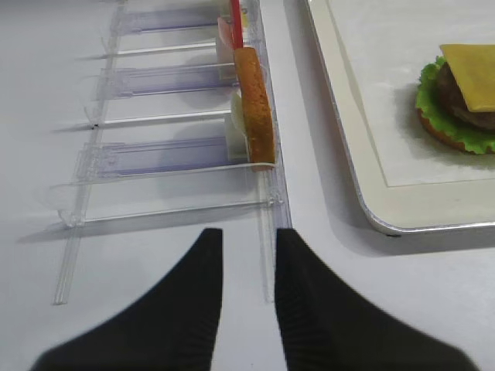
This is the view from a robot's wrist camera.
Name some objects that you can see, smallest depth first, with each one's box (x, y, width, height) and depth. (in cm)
- brown bread slice: [234, 47, 41, 116]; 26.3 cm
- beige tray: [308, 0, 187, 234]; 30.8 cm
- burger with cheese: [416, 44, 79, 111]; 32.0 cm
- brown bread slice: [417, 109, 77, 46]; 33.1 cm
- red slice: [230, 0, 14, 49]; 35.5 cm
- clear acrylic rack: [47, 0, 244, 305]; 36.6 cm
- white paper sheet: [329, 0, 166, 186]; 42.5 cm

